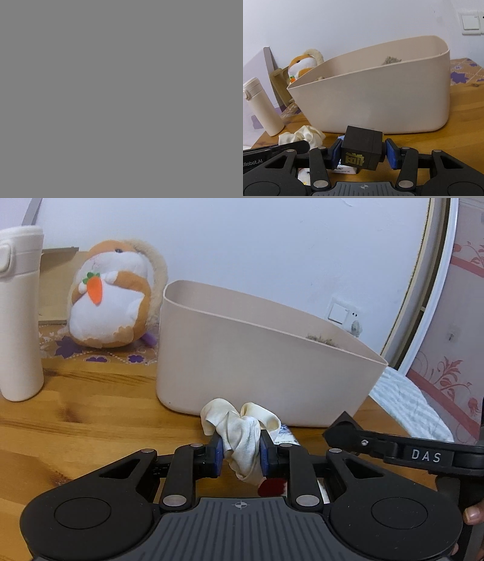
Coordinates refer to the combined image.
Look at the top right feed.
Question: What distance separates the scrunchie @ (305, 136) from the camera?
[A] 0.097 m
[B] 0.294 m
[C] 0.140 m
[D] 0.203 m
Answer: [D]

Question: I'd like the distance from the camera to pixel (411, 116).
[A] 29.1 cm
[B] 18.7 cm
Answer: [B]

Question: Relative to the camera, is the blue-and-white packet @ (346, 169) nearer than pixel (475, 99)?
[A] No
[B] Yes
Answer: [B]

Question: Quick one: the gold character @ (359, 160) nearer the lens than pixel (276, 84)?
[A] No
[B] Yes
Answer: [B]

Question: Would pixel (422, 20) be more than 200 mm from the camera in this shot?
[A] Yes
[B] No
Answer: [A]

